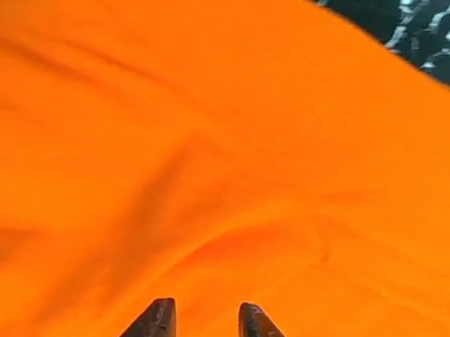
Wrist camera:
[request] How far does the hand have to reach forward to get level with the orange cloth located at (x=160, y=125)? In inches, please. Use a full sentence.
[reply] The approach depth from the fingertips to the orange cloth located at (x=160, y=125) is about 4.3in.
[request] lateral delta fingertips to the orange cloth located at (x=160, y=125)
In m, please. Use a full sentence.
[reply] Seen from the wrist camera, the orange cloth located at (x=160, y=125) is offset from the fingertips by 0.023m to the left.
